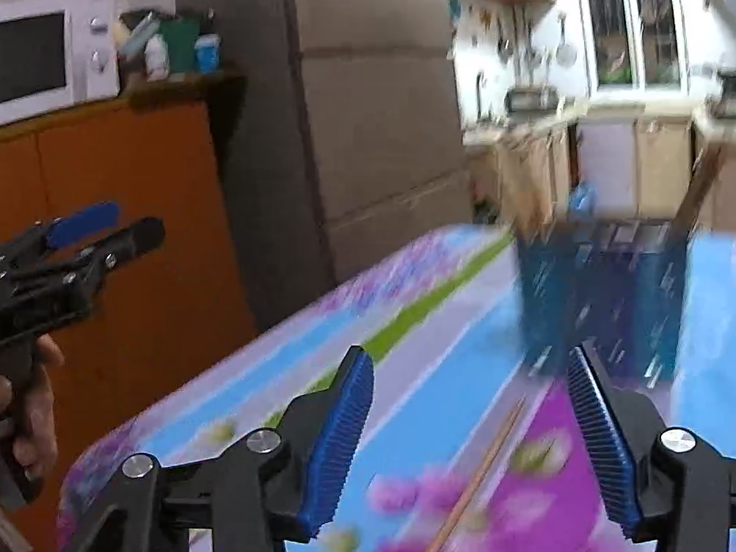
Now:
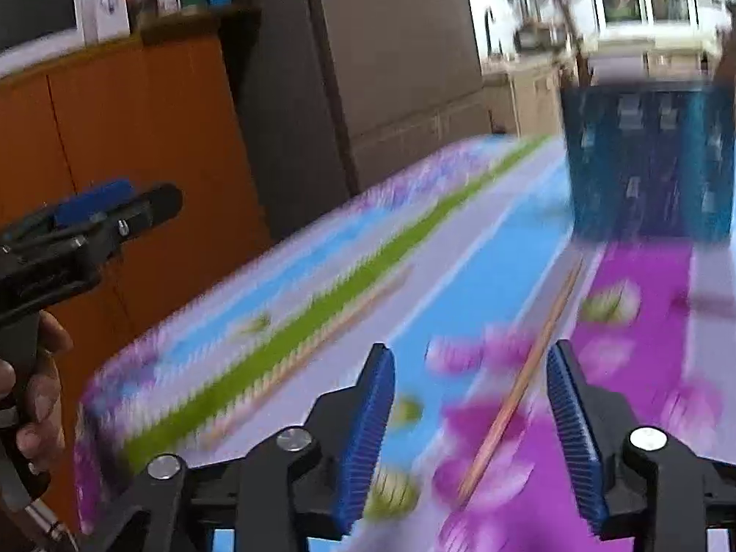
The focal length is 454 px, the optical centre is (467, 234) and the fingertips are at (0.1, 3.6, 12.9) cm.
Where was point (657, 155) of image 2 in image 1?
[608, 294]
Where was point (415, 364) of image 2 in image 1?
[358, 496]
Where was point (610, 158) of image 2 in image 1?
[562, 291]
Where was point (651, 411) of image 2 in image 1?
out of view
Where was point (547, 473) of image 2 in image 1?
out of view
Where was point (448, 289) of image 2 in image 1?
[396, 419]
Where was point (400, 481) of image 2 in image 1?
out of view
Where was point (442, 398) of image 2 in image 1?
[376, 535]
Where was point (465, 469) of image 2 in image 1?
out of view
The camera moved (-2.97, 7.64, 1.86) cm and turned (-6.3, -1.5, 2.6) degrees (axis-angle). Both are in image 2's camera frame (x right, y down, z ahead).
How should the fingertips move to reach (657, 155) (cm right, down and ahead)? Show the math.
In image 1: (608, 294)
Lens distortion: too large to triangulate
Depth by eye ≈ 32.9 cm
Right of the camera ≈ 14.9 cm
Down from the camera ≈ -6.2 cm
From the fingertips = (right, down, depth) - fingertips = (14.9, -6.2, 32.9) - (0.1, 3.6, 12.9) = (14.8, -9.8, 20.0) cm
Between the fingers? no
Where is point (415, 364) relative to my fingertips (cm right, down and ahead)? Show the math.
In image 1: (358, 496)
Lens distortion: too large to triangulate
Depth by eye ≈ 27.9 cm
Right of the camera ≈ -3.3 cm
Down from the camera ≈ 8.3 cm
From the fingertips = (right, down, depth) - fingertips = (-3.3, 8.3, 27.9) - (0.1, 3.6, 12.9) = (-3.4, 4.7, 15.0) cm
Between the fingers? no
